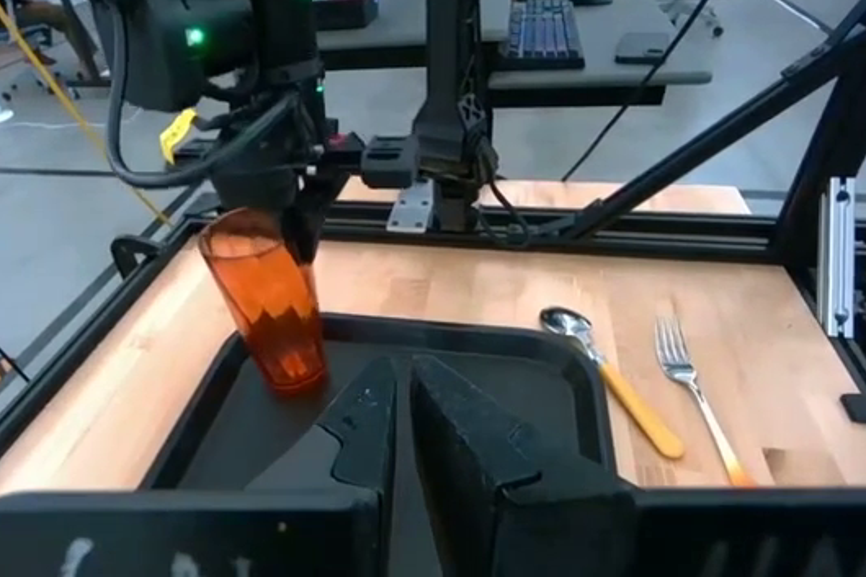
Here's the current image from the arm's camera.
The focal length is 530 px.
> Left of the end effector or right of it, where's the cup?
Left, no doubt.
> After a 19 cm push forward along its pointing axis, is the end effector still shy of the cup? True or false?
true
